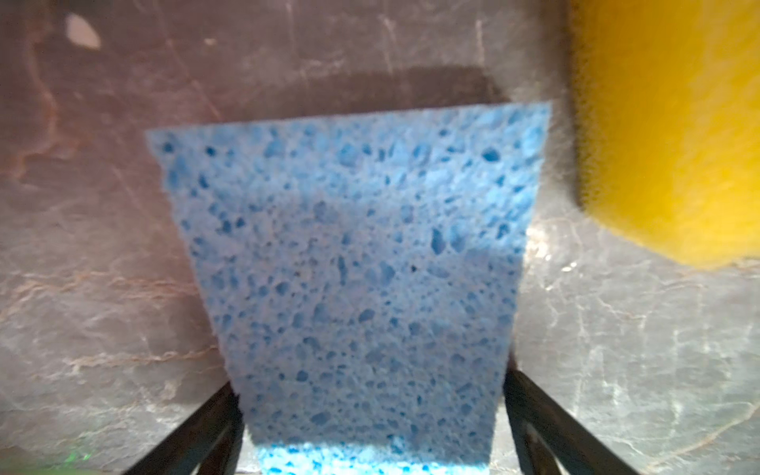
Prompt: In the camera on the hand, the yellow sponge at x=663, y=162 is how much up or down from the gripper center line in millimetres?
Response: Up 78 mm

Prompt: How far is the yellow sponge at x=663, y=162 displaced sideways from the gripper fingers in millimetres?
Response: Right 50 mm

